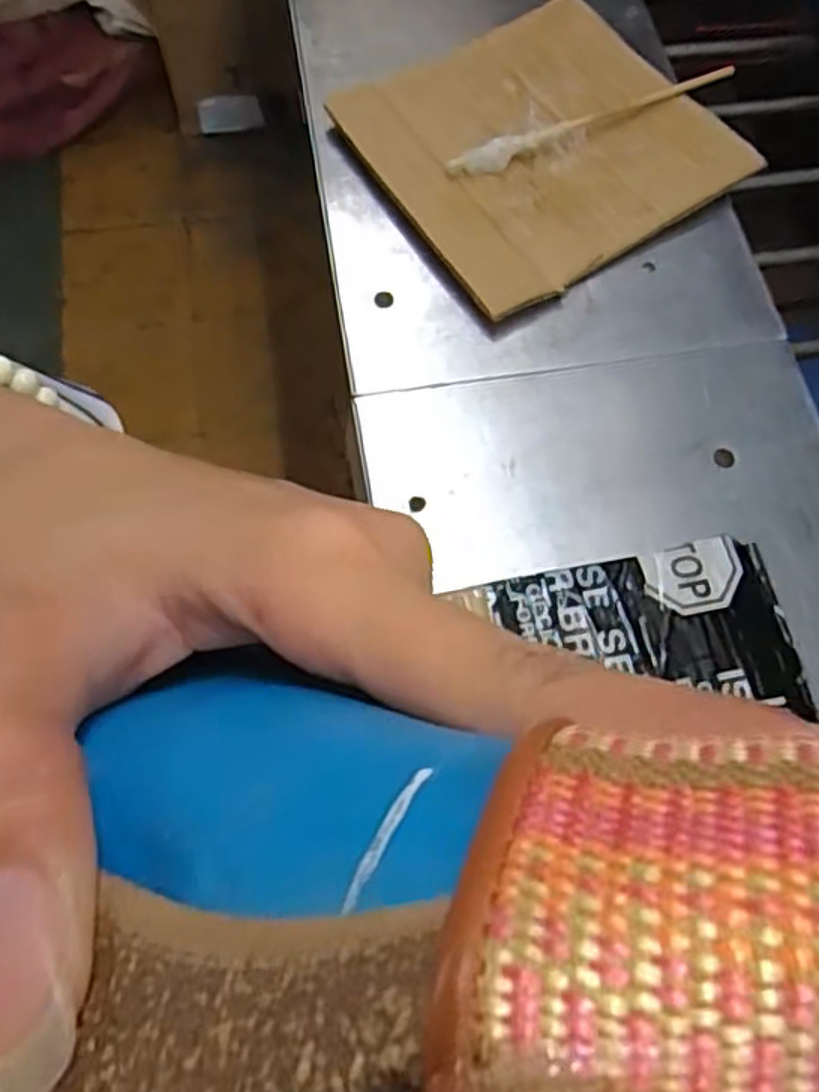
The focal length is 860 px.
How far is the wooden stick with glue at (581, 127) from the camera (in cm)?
51.0
